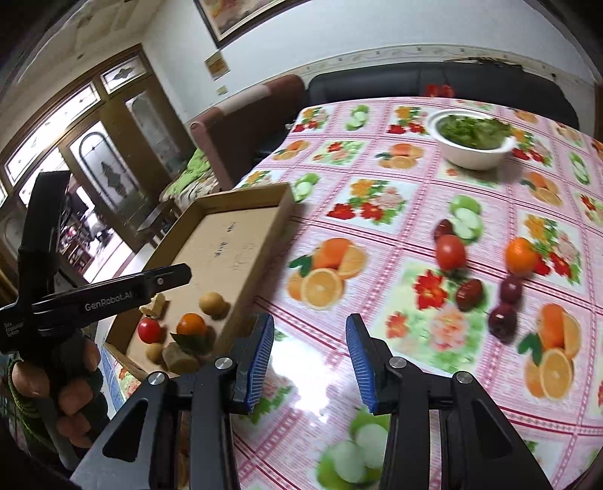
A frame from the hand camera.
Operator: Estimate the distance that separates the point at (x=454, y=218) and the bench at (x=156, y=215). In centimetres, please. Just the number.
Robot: 196.7
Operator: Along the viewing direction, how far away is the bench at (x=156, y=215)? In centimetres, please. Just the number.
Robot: 157.0
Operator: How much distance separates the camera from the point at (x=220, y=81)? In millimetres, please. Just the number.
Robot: 1813
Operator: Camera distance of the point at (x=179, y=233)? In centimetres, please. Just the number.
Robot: 35.4
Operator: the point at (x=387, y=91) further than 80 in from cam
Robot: no
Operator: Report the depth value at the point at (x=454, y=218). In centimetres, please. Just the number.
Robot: 22.1
